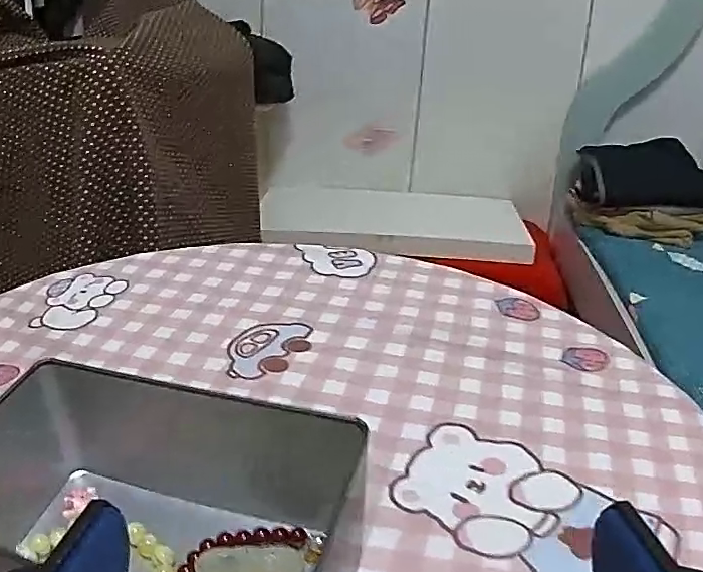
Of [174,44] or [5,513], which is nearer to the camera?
[5,513]

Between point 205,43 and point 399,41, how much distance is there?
0.582 metres

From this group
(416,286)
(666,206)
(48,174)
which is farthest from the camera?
(666,206)

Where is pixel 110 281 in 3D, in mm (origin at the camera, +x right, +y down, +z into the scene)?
(-182, -5, 446)

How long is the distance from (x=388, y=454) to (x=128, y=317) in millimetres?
210

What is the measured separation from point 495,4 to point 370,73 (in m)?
0.353

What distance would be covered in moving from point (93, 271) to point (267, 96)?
964mm

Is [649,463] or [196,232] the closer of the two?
[649,463]

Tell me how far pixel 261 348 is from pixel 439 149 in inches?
49.45

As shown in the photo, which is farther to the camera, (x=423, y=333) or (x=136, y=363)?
(x=423, y=333)

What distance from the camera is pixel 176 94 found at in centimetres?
89.1

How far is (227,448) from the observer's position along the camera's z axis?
9.23 inches

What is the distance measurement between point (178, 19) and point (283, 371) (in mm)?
837

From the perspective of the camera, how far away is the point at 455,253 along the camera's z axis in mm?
1342

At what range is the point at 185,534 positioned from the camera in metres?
0.240

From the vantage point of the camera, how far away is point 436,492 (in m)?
0.271

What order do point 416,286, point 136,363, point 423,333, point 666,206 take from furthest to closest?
1. point 666,206
2. point 416,286
3. point 423,333
4. point 136,363

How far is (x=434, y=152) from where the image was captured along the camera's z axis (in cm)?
154.0

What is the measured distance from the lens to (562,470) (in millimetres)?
283

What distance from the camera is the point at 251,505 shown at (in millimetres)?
247

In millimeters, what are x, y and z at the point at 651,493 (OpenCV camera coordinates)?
(148, 99, 267)

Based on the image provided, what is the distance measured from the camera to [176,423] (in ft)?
0.771

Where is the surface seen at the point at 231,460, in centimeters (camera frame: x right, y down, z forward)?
(-4.8, 6.9, 23.7)
